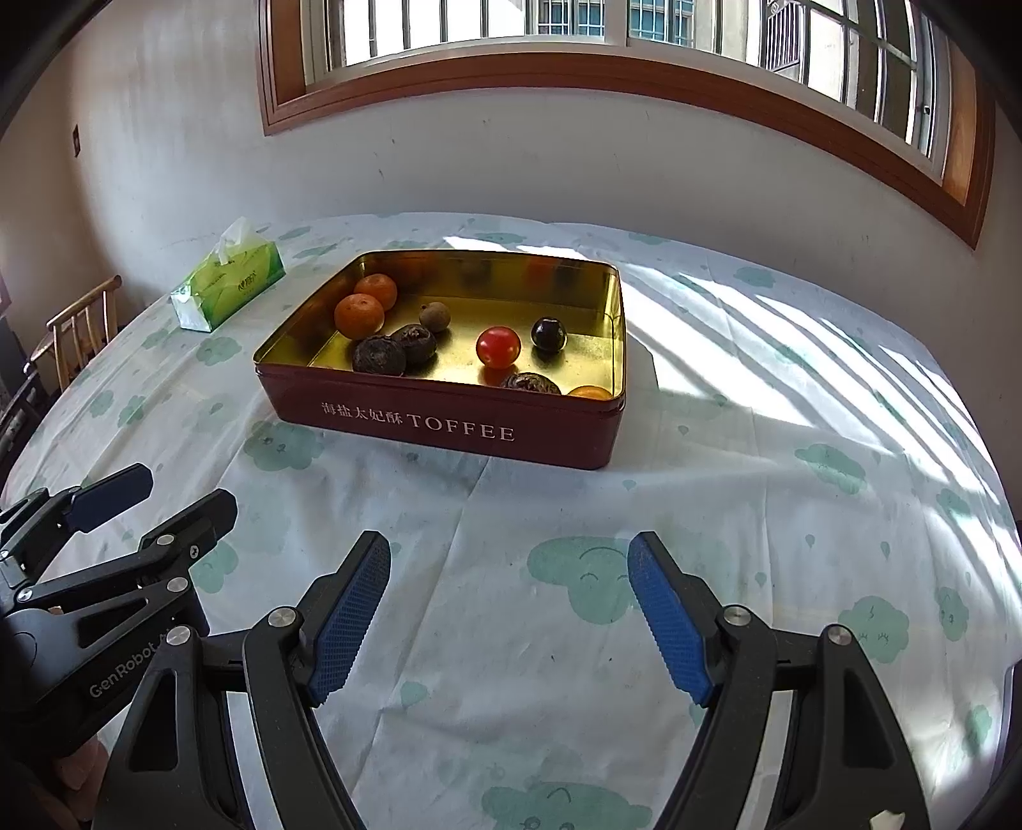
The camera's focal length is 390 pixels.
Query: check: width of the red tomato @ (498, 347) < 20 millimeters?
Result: No
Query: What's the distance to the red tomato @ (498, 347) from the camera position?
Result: 266 millimeters
